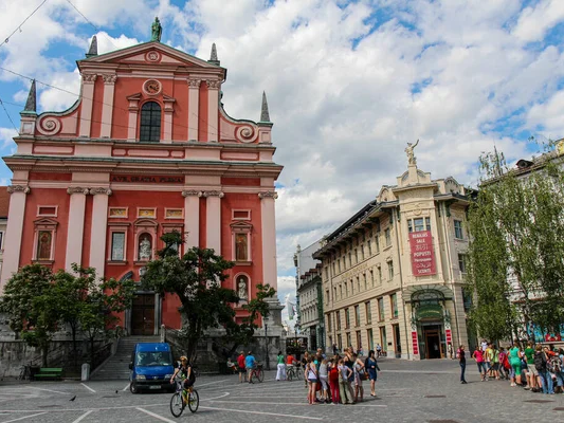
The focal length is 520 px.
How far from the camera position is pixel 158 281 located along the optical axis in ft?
90.2

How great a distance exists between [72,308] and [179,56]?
20.7 metres

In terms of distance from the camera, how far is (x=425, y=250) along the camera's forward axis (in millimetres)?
39824

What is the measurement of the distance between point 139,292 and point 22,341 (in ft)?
23.9

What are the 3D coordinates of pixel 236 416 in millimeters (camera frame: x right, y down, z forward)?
(-1149, 5167, 13045)

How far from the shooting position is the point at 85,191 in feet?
114

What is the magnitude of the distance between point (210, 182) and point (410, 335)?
61.7 feet

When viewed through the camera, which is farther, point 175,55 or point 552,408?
point 175,55

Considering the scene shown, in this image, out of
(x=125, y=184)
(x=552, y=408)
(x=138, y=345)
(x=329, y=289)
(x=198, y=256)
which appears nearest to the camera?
(x=552, y=408)

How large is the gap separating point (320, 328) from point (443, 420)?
175ft

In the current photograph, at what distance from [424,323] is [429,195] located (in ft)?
32.7

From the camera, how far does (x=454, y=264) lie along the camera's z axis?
39.8m

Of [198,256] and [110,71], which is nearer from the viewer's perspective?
[198,256]

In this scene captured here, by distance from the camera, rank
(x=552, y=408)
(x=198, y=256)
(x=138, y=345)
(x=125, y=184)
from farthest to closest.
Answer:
(x=125, y=184) > (x=198, y=256) > (x=138, y=345) > (x=552, y=408)

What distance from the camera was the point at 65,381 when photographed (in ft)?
87.7

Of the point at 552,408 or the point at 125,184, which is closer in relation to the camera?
the point at 552,408

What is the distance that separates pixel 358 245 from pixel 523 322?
1085 inches

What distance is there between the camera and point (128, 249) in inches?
1362

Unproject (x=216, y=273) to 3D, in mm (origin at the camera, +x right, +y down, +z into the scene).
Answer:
(-3719, 3509, 29293)

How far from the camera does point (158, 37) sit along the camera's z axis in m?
42.2

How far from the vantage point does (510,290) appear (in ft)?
76.7

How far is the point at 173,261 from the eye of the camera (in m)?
27.9

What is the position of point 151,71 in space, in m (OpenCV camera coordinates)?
(-9.64, -10.38, 38.27)
